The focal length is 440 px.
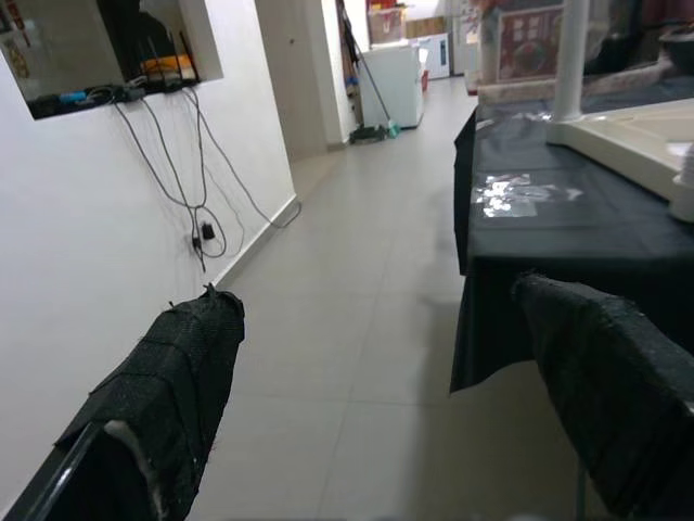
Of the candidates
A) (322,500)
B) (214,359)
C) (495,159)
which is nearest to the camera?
(214,359)

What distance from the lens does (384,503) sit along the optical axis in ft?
3.113

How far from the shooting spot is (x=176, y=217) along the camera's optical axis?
156.5cm

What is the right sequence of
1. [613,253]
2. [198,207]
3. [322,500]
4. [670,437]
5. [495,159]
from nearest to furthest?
1. [670,437]
2. [613,253]
3. [495,159]
4. [322,500]
5. [198,207]

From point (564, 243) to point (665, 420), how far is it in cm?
38.1

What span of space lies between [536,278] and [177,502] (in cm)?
8.6

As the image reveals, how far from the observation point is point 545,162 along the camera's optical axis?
618 millimetres

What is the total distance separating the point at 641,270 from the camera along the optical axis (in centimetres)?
36.1

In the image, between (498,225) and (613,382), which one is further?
(498,225)

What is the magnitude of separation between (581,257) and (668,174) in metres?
0.181

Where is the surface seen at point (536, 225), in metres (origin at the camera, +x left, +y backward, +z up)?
(-0.189, -0.450, 0.037)

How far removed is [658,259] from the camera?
1.199 feet

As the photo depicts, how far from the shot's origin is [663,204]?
0.456 meters

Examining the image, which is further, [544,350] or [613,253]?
[613,253]

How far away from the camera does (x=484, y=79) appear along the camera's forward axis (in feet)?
4.595

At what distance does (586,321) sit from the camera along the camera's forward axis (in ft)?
0.256

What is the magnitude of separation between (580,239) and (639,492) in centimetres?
39.0

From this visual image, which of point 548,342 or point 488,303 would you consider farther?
point 488,303

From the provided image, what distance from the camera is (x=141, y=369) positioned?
7.0 cm

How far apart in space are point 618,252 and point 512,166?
0.891 feet

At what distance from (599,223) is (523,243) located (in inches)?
3.42

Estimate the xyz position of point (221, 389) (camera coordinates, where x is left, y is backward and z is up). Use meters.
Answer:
(0.027, -0.091, -0.026)

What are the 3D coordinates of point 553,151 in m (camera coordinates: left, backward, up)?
(-0.303, -0.660, 0.164)
